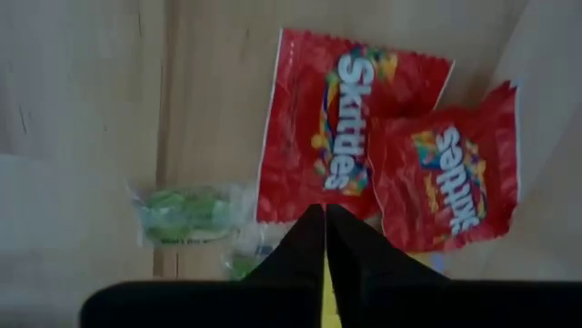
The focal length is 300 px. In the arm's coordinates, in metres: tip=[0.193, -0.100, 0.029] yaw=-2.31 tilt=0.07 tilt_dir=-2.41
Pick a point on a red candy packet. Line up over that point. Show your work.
Red candy packet: pixel (443, 156)
Spot straight below the gripper: (312, 191)
Gap right in the image ≈ 0.055 m
Gap up in the image ≈ 0.017 m
Image right, in the arm's axes = (cos(yaw), sin(yaw)) = (cos(-2.31), sin(-2.31)) = (-0.674, -0.739)
Image up, in the arm's axes = (-sin(yaw), cos(yaw)) = (0.739, -0.674)
Move = gap right · image right + gap up · image up = 0.055 · (-0.674, -0.739) + 0.017 · (0.739, -0.674) = (-0.025, -0.052) m
New position = tip + move = (0.193, -0.100) + (-0.025, -0.052) = (0.168, -0.152) m
Length of the move = √((-0.025)² + (-0.052)²) = 0.058 m
Lined up already (within 0.02 m)? 0.058 ≥ 0.02, so no
